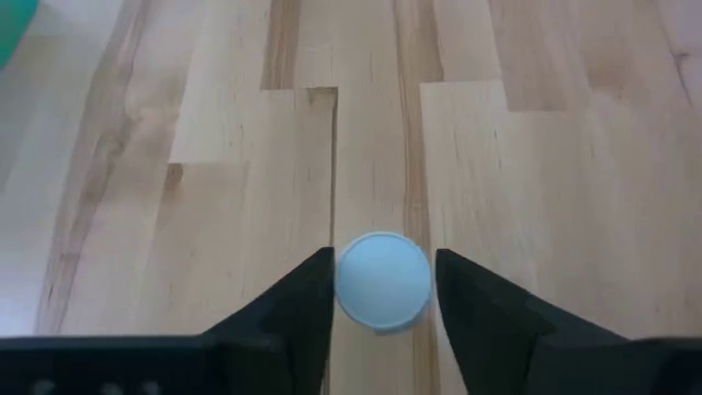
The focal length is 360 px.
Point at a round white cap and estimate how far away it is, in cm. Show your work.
Position in the image: (382, 279)
Edges: (383, 232), (383, 333)
Apparent size = 333 - 232 = 101 px
True size: about 2.7 cm
Distance = focal length * true size / apparent size = 360 * 2.7 / 101 = 9.6 cm
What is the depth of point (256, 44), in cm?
20.7
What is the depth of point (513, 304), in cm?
6.9
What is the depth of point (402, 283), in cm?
9.4
